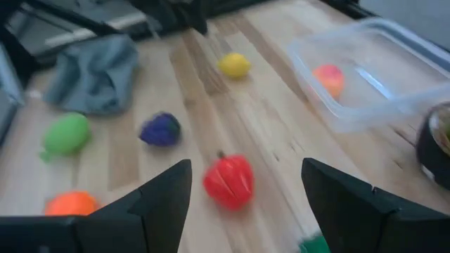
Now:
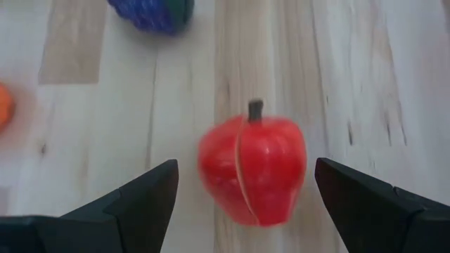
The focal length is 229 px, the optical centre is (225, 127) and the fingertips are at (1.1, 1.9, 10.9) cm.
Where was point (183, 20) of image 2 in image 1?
[177, 137]
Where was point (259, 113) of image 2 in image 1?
[223, 155]
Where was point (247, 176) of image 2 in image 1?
[225, 179]
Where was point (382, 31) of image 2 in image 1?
[272, 109]
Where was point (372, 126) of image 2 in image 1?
[284, 149]
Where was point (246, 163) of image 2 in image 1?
[223, 174]
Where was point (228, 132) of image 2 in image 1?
[212, 168]
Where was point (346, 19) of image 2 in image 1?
[254, 110]
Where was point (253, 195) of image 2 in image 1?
[231, 187]
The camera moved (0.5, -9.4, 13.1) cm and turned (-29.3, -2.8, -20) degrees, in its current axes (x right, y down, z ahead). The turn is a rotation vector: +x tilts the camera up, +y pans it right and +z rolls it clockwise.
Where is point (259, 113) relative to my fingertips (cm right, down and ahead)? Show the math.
In image 1: (223, 155)
Lens distortion: small
With the camera's turn undone = (223, 155) rotated by (29.3, 2.8, 20) degrees = (246, 35)
Disparity in y = 35 - 113 = -78 px
Pixels from centre = 35 - 127 = -92 px
Depth = (focal length * move down - pixels from centre * move ahead) / disparity = (229 * (-9.4) - (-92) * 13.1) / (-78) = (-2152.6 - (-1205.2)) / (-78) = -947.4 / (-78) = 12.1 cm
Right of the camera = (x - centre x) * depth / focal length = (259 - 225) * 12.1 / 229 = 1.8 cm
Down from the camera = (y - centre y) * depth / focal length = (113 - 127) * 12.1 / 229 = -0.7 cm
From the fingertips = (right, down, depth) - fingertips = (1.8, -0.7, 12.1) - (1.1, 1.9, 10.9) = (0.7, -2.6, 1.2) cm
Between the fingers? no
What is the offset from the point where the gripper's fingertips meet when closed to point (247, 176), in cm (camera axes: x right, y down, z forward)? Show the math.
In image 1: (225, 179)
Lens distortion: small
With the camera's turn undone = (225, 179) rotated by (29.3, 2.8, 20) degrees = (239, 60)
Disparity in y = 60 - 176 = -116 px
Pixels from centre = 60 - 127 = -67 px
Depth = (focal length * move down - pixels from centre * move ahead) / disparity = (229 * (-9.4) - (-67) * 13.1) / (-116) = (-2152.6 - (-877.7)) / (-116) = -1274.9 / (-116) = 11.0 cm
Right of the camera = (x - centre x) * depth / focal length = (247 - 225) * 11.0 / 229 = 1.1 cm
Down from the camera = (y - centre y) * depth / focal length = (176 - 127) * 11.0 / 229 = 2.4 cm
From the fingertips = (right, down, depth) - fingertips = (1.1, 2.4, 11.0) - (1.1, 1.9, 10.9) = (0.0, 0.5, 0.1) cm
Between the fingers? yes
